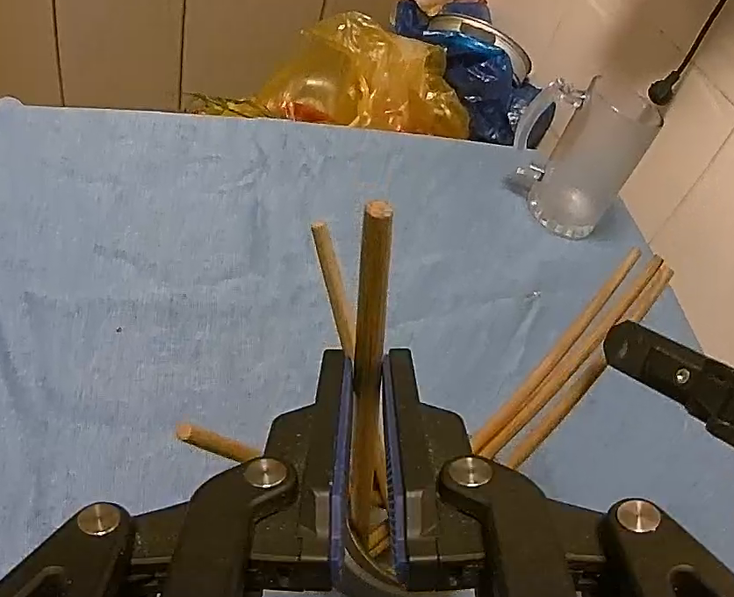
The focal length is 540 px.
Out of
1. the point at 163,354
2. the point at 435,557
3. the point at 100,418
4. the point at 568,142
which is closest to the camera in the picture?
the point at 435,557

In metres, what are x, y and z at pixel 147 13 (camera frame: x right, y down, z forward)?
(-0.578, -0.721, 1.171)

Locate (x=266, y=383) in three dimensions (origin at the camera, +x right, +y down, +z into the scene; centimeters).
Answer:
(-6.6, 5.7, 34.9)

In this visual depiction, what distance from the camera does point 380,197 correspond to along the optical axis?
1.574 ft

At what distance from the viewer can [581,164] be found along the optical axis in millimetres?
461

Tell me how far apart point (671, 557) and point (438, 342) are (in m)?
0.35

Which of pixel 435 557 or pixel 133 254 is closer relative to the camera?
pixel 435 557

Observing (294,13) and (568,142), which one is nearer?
(568,142)

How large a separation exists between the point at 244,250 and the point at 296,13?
43.54 inches

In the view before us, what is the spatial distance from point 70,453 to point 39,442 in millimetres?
22

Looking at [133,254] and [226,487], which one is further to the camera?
[133,254]

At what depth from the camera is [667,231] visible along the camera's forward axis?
660mm

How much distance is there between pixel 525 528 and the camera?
0.07m

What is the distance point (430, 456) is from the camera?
0.09 m

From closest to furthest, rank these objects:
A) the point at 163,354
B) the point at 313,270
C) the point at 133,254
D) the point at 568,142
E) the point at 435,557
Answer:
the point at 435,557 < the point at 163,354 < the point at 133,254 < the point at 313,270 < the point at 568,142

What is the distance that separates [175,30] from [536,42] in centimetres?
92.4

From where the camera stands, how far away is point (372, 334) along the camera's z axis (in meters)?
0.12

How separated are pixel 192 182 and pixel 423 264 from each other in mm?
207

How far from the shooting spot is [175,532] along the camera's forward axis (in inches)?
2.70

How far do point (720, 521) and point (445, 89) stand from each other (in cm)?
73.7

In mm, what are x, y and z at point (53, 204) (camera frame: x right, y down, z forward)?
(-254, -69, 378)

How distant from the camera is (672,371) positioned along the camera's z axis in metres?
0.16

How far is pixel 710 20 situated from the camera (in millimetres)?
518
